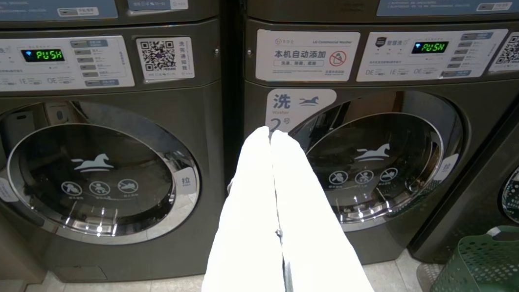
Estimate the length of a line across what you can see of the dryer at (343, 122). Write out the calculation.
True span ~ 64.3 cm
Endpoints: (244, 121), (495, 124)
Apparent span = sqrt((495 - 244)**2 + (124 - 121)**2) = 251 px
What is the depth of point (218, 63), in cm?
66.3
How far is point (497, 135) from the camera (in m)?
0.864
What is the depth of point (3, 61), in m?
0.578
